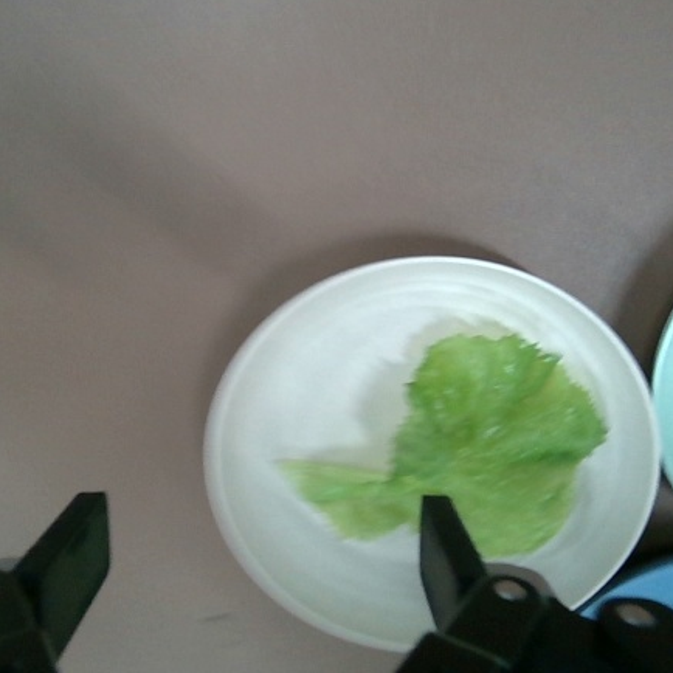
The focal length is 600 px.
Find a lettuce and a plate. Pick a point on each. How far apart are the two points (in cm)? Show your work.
Lettuce: pixel (483, 431), depth ~ 31.6 cm
Plate: pixel (296, 442), depth ~ 33.5 cm
Gap across the image ~ 9.9 cm
Depth gap = 33.5 - 31.6 = 1.9 cm
Straight-line distance = sqrt(gap across the image**2 + depth gap**2) = sqrt(9.9**2 + 1.9**2) = 10.1 cm
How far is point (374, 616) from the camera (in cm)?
34.5
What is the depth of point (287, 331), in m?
0.306
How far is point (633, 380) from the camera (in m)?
0.288
